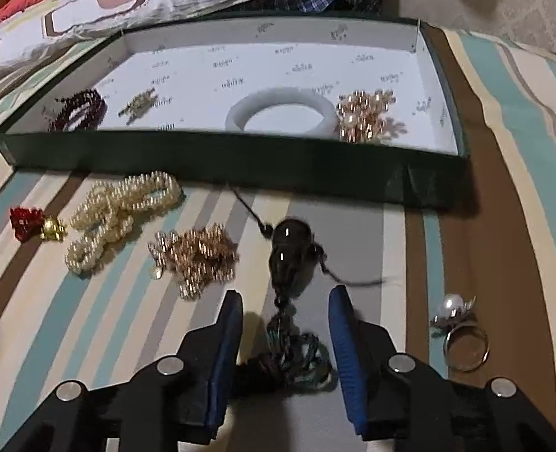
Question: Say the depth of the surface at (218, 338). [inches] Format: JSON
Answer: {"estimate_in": 3.6}

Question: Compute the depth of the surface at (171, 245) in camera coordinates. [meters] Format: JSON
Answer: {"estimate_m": 0.154}

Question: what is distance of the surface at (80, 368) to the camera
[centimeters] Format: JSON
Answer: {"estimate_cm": 11.9}

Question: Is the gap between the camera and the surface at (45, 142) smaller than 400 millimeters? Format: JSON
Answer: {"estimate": true}

